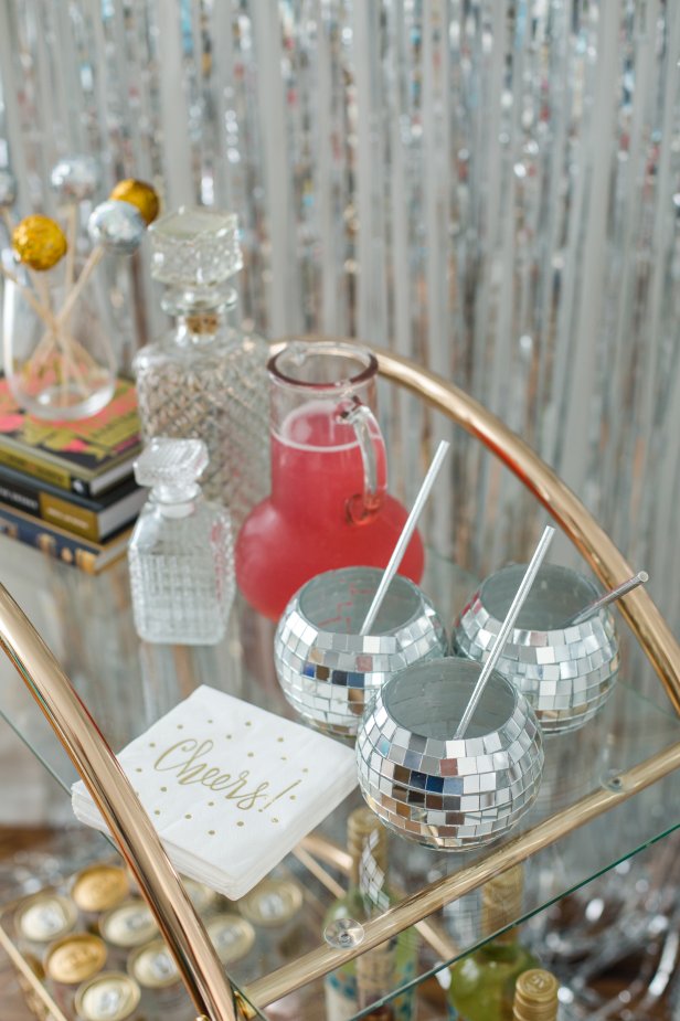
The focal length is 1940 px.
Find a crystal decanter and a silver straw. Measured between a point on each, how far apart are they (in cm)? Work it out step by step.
Crystal decanter: pixel (206, 359), depth ≈ 137.0 cm
Silver straw: pixel (507, 628), depth ≈ 114.4 cm
Difference across the image ≈ 26.1 cm
Depth difference = 137.0 - 114.4 = 22.6 cm
Total distance = sqrt(difference across the image^2 + depth difference^2) = sqrt(26.1^2 + 22.6^2) = 34.5 cm
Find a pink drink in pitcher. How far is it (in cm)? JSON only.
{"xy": [320, 479], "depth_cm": 129.3}
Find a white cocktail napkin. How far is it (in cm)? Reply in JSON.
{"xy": [229, 786], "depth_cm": 119.0}
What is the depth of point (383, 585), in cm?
120.6
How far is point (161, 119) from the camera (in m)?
1.745
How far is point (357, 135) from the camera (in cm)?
167.6
